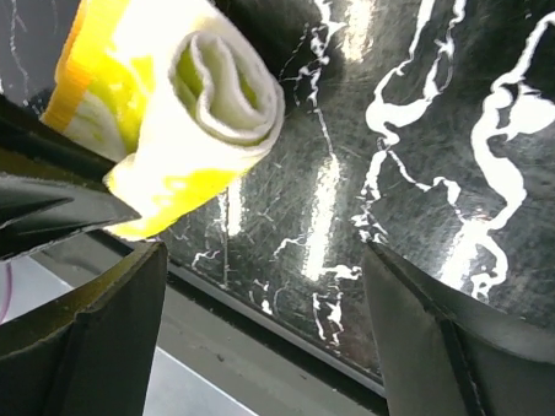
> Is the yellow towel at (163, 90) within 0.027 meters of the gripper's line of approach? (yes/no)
No
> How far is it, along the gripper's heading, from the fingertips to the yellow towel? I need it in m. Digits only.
0.056
